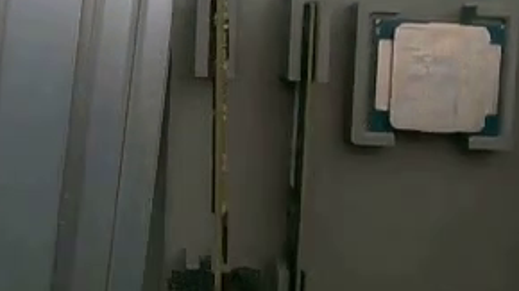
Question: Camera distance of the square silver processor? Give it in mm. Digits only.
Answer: 279

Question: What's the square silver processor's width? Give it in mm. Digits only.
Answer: 49

